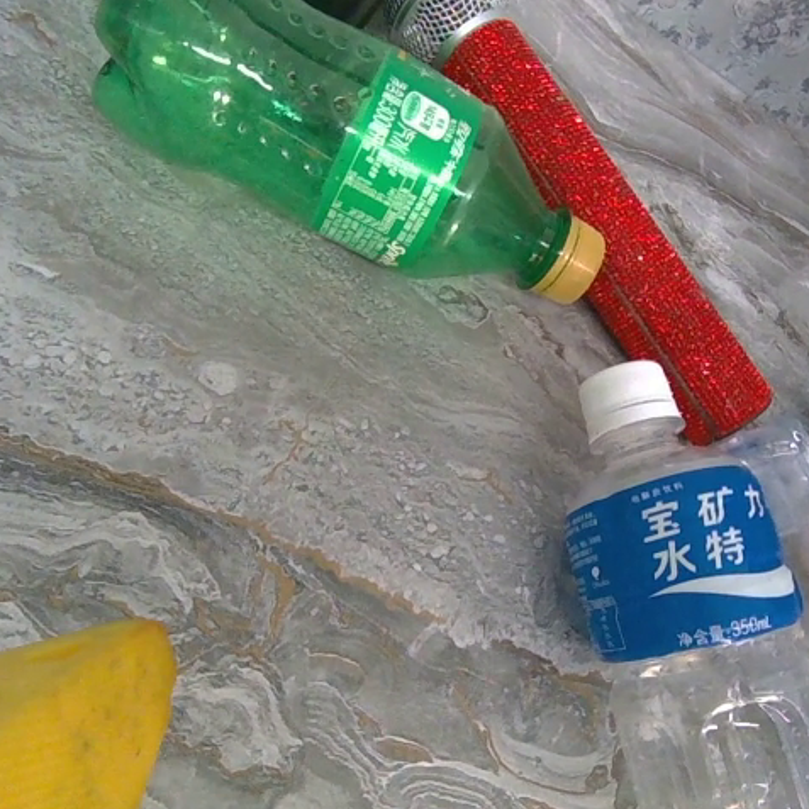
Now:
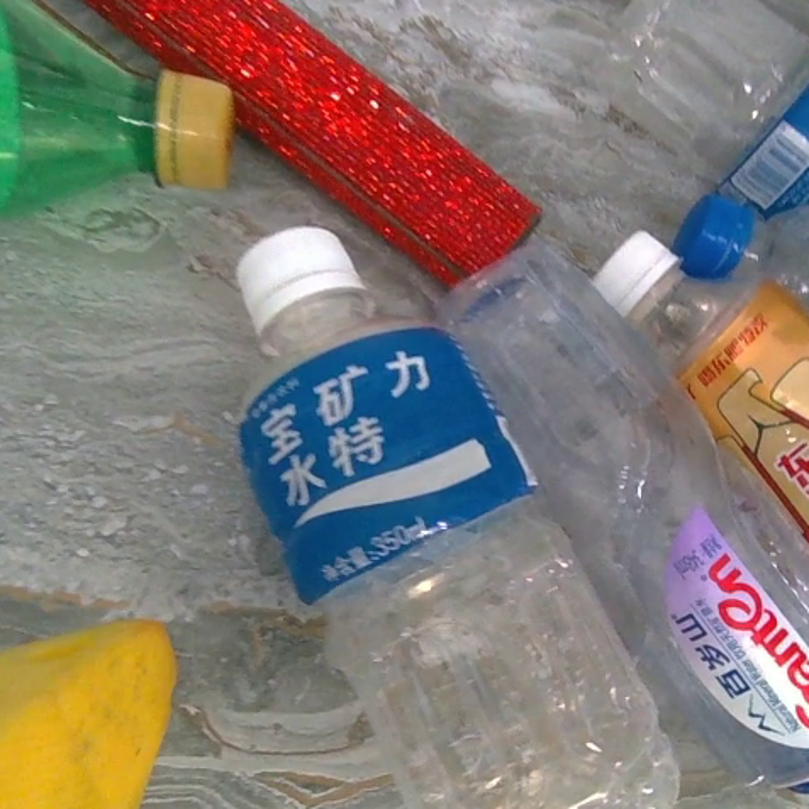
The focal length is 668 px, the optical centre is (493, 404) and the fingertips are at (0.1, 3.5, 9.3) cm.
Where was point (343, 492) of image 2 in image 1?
[710, 580]
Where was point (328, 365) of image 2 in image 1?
[704, 479]
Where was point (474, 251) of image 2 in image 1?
[728, 410]
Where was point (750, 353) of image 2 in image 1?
out of view
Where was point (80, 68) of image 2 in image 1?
[520, 190]
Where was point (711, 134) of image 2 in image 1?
out of view
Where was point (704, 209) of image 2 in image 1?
out of view
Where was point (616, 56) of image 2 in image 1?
[808, 284]
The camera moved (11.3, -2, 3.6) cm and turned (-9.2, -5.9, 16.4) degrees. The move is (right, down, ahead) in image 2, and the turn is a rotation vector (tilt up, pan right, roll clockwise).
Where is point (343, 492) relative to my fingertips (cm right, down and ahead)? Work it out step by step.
Same point in image 1: (710, 580)
Lens distortion: small
Without the rotation = (710, 580) rotated by (9.2, 5.9, -16.4) degrees = (810, 396)
Parallax in x = 810 − 343 = 467 px
Pixels from centre = 810 − 493 = 317 px
Depth = (focal length × move right − pixels from centre × move ahead) / parallax = (668 × 11.3 − 317 × 3.6) / 467 = (7548.4 − 1141.2) / 467 = 6407.2 / 467 = 13.7 cm
Right of the camera = (x − centre x) × depth / focal length = (343 − 493) × 13.7 / 668 = -3.1 cm
Down from the camera = (y − centre y) × depth / focal length = (492 − 404) × 13.7 / 668 = 1.8 cm
Offset = (right, down, depth) − fingertips = (-3.1, 1.8, 13.7) − (0.1, 3.5, 9.3) = (-3.2, -1.7, 4.4) cm
Between the fingers? no
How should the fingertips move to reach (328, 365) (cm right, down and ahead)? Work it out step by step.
Same point in image 1: (704, 479)
Lens distortion: small
Without the rotation = (704, 479) rotated by (9.2, 5.9, -16.4) degrees = (780, 298)
Parallax in x = 780 − 328 = 452 px
Pixels from centre = 780 − 493 = 287 px
Depth = (focal length × move right − pixels from centre × move ahead) / parallax = (668 × 11.3 − 287 × 3.6) / 452 = (7548.4 − 1033.2) / 452 = 6515.2 / 452 = 14.4 cm
Right of the camera = (x − centre x) × depth / focal length = (328 − 493) × 14.4 / 668 = -3.6 cm
Down from the camera = (y − centre y) × depth / focal length = (365 − 404) × 14.4 / 668 = -0.8 cm
Offset = (right, down, depth) − fingertips = (-3.6, -0.8, 14.4) − (0.1, 3.5, 9.3) = (-3.7, -4.3, 5.1) cm
Between the fingers? no
